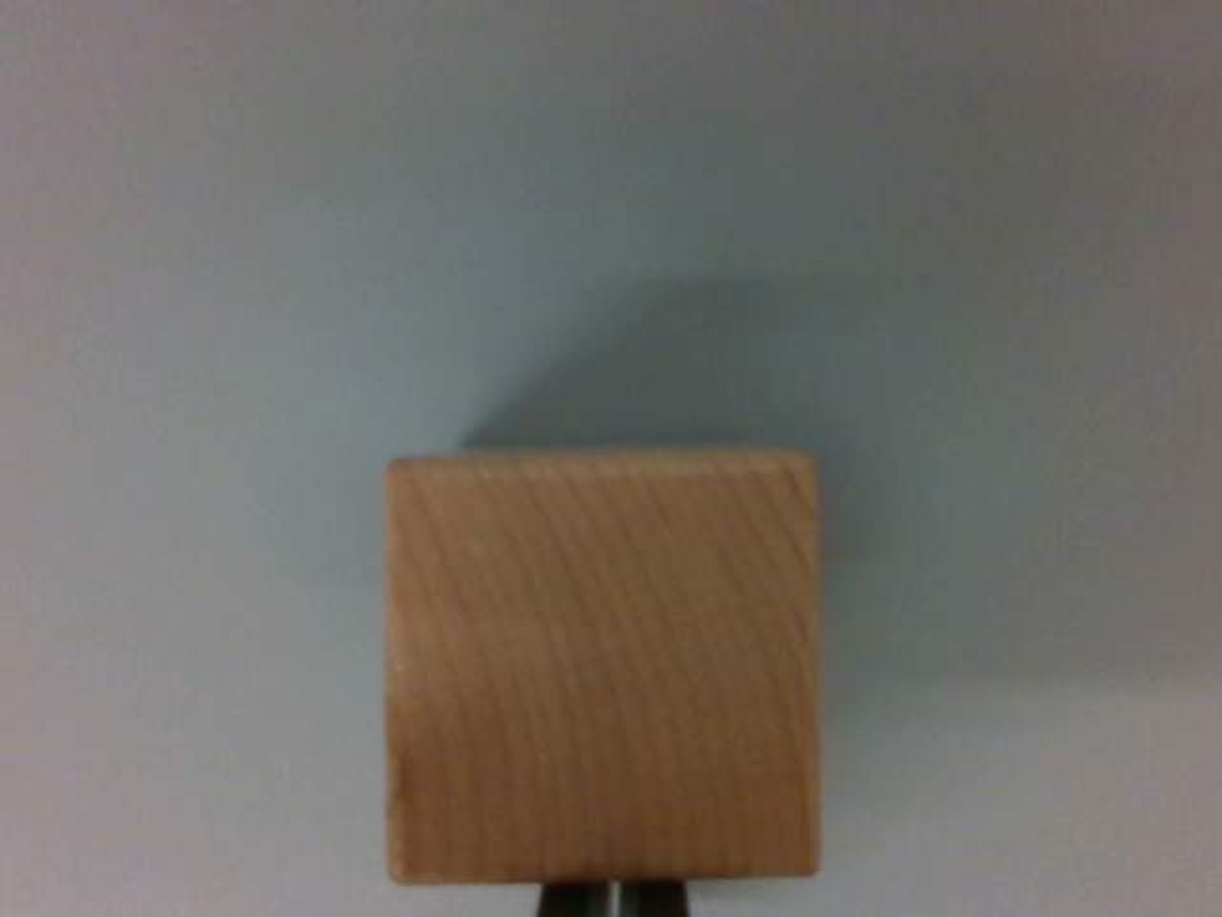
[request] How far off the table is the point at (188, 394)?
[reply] around 0.0 cm
